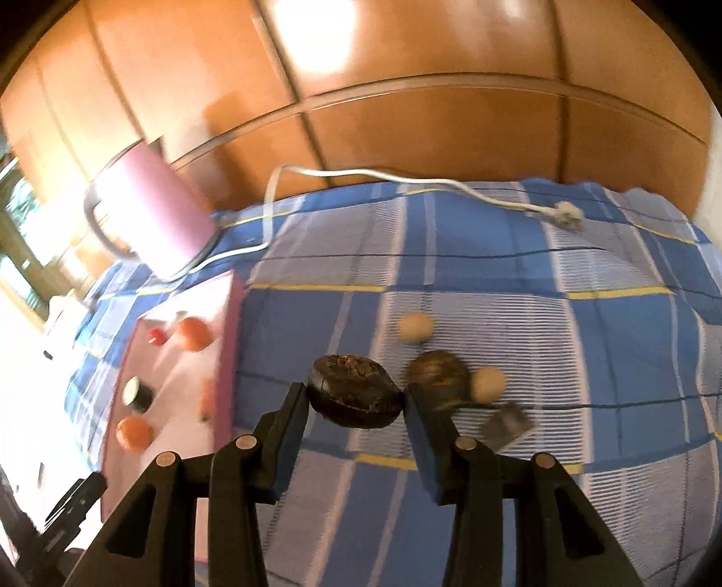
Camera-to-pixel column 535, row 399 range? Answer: 16.4 cm
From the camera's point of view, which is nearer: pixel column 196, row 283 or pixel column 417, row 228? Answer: pixel column 417, row 228
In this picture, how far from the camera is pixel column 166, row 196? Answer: 32.8 cm
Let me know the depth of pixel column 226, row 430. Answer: 19.6 cm
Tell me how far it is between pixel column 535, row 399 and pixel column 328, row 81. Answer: 44.6 cm
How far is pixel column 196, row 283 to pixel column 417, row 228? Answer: 32.7 cm
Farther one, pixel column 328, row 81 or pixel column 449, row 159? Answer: pixel column 449, row 159
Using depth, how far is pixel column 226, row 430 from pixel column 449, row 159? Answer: 43.7 cm
